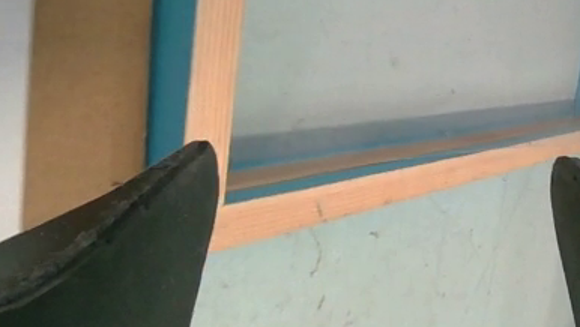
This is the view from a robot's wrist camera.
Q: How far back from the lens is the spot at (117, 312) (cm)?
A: 10.5 centimetres
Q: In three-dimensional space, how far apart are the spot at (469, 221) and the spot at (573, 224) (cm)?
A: 22.2 centimetres
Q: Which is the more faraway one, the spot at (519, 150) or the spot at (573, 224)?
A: The spot at (519, 150)
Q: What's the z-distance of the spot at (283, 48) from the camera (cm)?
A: 21.7 centimetres
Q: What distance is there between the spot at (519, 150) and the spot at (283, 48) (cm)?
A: 17.2 centimetres
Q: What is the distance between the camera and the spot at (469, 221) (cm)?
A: 34.5 centimetres
